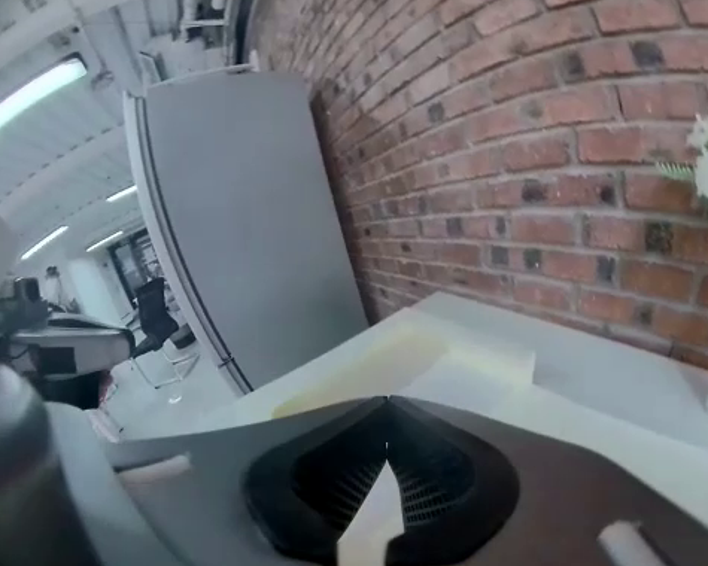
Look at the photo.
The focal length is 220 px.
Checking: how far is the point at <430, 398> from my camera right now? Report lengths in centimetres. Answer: 26.8
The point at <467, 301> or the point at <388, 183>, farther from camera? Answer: point at <388, 183>
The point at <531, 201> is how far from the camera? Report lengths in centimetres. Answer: 28.3
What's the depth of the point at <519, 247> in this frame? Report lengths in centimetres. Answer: 33.0
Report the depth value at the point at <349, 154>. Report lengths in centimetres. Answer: 68.3
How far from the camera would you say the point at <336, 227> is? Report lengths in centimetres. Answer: 77.5
